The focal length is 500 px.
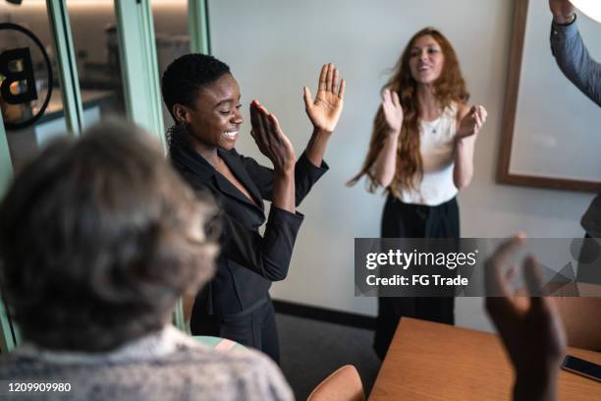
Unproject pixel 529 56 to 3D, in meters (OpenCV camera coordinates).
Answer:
(0.99, -0.62, 2.16)

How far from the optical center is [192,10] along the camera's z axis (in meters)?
2.56

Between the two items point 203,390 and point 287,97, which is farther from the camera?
point 287,97

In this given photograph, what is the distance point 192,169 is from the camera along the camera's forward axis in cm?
140

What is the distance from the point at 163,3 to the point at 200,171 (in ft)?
4.36

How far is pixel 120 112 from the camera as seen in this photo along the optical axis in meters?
2.41

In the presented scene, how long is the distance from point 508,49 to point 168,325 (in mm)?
2063

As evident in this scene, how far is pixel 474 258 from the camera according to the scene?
8.28ft

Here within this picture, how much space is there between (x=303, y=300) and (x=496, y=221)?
1.21 m

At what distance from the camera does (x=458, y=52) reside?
2273mm

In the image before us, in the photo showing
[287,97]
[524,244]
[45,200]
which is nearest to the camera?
[45,200]

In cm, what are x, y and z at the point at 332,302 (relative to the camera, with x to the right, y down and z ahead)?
(19, 60, 296)

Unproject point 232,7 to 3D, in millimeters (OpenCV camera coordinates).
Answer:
(-354, -1001, 2600)

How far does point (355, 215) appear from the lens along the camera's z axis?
8.91 feet

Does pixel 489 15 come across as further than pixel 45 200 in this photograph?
Yes

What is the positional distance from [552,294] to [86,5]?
2110 mm

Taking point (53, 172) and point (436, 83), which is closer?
point (53, 172)

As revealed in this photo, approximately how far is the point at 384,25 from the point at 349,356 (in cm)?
170

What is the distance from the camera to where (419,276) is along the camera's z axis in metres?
2.49

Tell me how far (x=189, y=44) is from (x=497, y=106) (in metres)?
1.55

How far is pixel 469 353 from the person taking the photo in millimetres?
1548

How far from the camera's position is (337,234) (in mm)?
2799

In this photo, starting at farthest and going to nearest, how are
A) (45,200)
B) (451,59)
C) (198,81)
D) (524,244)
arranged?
(451,59), (198,81), (524,244), (45,200)
